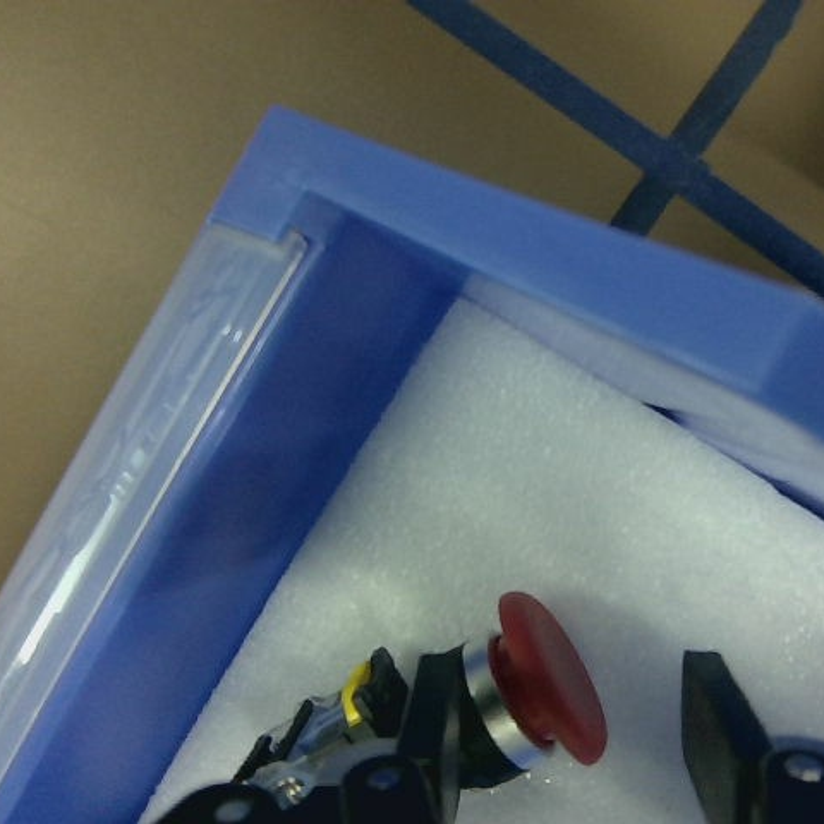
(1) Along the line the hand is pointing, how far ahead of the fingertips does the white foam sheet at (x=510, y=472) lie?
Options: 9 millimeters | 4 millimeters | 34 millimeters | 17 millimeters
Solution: 34 millimeters
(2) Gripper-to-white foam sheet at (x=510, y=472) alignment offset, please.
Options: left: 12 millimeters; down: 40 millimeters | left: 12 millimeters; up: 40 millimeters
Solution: left: 12 millimeters; up: 40 millimeters
